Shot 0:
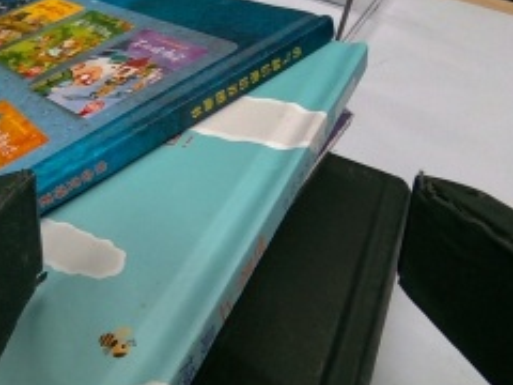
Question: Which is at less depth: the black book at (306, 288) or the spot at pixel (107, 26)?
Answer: Looks like the black book at (306, 288).

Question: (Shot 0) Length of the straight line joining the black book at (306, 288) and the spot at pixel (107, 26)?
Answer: Approximately 0.130 m.

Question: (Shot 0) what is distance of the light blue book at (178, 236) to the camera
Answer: I'd say 0.108 m.

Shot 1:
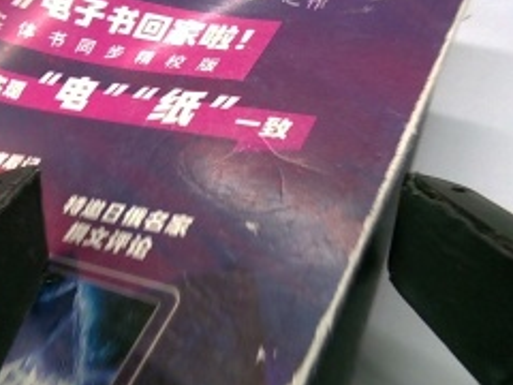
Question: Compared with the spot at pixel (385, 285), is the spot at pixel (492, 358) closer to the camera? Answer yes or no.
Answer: yes

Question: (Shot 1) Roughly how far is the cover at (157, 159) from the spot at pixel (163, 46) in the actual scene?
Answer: roughly 0.042 m

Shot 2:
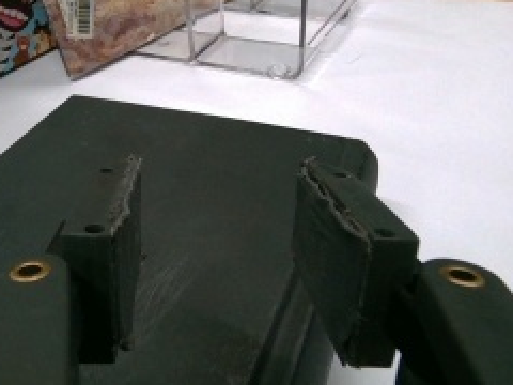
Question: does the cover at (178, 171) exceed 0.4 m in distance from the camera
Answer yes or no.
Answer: no

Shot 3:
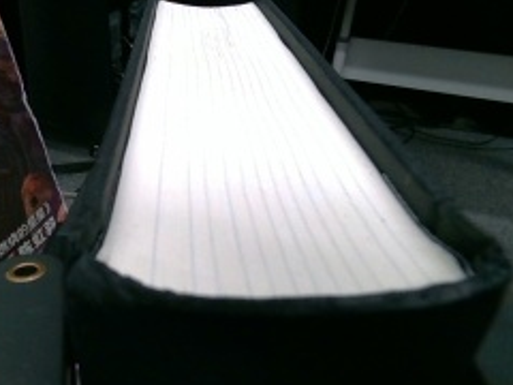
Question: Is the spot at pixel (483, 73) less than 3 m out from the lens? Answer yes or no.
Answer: yes

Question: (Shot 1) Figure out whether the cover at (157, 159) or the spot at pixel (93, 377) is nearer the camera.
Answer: The spot at pixel (93, 377), by the look of it.

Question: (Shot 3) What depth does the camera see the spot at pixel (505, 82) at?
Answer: I'd say 1.680 m.

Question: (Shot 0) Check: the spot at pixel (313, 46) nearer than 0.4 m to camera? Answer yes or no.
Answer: yes

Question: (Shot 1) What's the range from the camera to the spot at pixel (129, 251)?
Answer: Approximately 0.102 m.

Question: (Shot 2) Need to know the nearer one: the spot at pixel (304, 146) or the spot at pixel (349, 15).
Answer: Closer: the spot at pixel (304, 146)

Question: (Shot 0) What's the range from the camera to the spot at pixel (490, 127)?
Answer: Around 0.289 m.

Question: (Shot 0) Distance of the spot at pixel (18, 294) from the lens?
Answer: Its depth is about 0.075 m.

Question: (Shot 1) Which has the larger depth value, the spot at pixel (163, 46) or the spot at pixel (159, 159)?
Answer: The spot at pixel (163, 46) sits farther back.

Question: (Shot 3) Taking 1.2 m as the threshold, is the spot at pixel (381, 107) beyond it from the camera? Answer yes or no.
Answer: yes

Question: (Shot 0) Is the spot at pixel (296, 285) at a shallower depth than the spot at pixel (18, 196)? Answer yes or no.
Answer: no

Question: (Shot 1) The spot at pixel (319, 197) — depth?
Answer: Somewhere near 0.105 m.

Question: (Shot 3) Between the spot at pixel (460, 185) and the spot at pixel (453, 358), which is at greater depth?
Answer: The spot at pixel (460, 185) is farther.

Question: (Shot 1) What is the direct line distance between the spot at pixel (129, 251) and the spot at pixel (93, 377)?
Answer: Estimated: 0.027 m.

